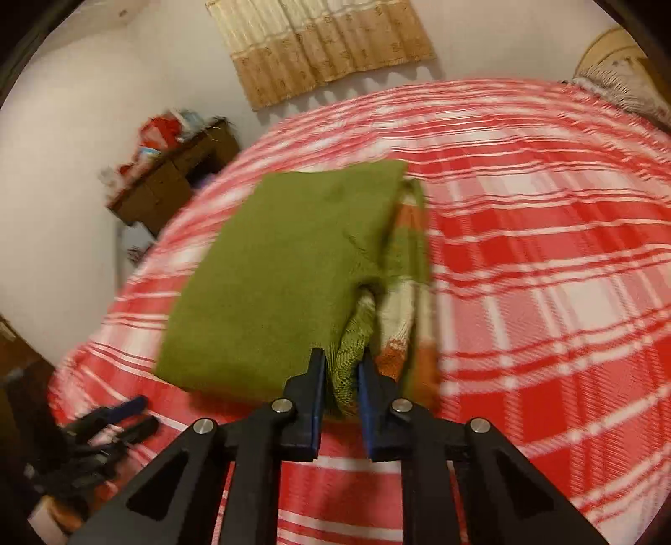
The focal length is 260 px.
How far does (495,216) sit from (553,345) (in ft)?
0.43

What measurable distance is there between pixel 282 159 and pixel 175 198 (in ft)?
4.46

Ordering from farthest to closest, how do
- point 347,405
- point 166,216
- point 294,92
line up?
point 294,92
point 166,216
point 347,405

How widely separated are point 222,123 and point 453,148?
227.7 centimetres

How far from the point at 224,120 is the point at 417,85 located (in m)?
1.78

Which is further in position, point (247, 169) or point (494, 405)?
point (247, 169)

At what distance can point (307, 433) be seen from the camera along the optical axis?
6.7cm

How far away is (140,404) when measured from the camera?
0.19 m

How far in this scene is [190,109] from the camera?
5.670ft

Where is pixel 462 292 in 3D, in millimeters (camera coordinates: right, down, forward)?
(84, 2, 160)

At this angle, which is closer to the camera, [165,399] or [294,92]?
[165,399]

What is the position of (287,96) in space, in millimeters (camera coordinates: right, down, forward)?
(-409, -1554, 1619)

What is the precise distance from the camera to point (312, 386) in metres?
0.09

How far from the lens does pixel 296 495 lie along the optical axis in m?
0.11

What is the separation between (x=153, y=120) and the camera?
1.36 meters

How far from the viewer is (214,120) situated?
1.71m

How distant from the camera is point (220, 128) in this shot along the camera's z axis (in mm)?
1762

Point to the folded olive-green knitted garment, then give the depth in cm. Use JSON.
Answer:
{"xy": [289, 268], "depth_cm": 16.7}
